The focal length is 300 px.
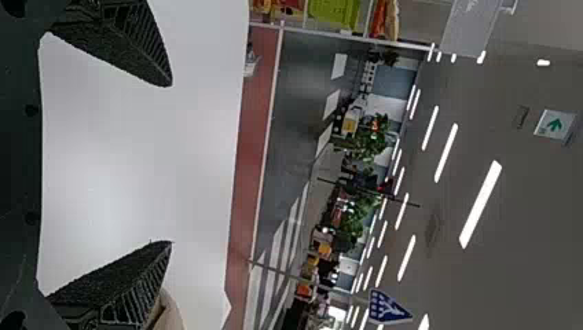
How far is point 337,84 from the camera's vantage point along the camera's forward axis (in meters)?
7.306

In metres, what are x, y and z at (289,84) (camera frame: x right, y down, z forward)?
(-0.028, -0.967, 3.633)

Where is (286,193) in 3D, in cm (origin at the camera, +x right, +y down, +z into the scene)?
(-8.4, 48.7, 494.1)

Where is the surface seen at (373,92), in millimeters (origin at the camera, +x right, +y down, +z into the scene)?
(3132, -2728, 11421)

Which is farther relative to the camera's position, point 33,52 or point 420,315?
point 420,315

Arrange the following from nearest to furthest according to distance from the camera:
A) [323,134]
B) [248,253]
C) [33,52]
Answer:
[33,52], [248,253], [323,134]

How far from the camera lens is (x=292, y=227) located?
238.24 inches

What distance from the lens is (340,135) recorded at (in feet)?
29.706

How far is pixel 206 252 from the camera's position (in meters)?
0.548

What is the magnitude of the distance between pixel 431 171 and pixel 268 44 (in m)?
5.658

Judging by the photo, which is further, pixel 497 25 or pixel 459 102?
pixel 459 102

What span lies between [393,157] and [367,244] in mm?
3421

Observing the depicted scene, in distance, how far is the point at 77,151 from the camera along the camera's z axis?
248 mm

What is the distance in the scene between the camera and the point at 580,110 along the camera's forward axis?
253.1cm

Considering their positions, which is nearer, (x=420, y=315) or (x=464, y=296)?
(x=464, y=296)

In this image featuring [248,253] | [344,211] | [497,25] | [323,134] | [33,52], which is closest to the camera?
[33,52]

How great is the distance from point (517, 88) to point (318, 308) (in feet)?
25.711

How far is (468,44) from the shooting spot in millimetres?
1385

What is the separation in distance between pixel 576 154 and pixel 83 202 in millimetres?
3381

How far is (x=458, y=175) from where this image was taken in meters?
5.110

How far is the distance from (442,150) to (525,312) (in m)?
4.383

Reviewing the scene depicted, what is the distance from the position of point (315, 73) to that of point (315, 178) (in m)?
2.943

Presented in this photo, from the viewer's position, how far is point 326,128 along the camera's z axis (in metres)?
7.435
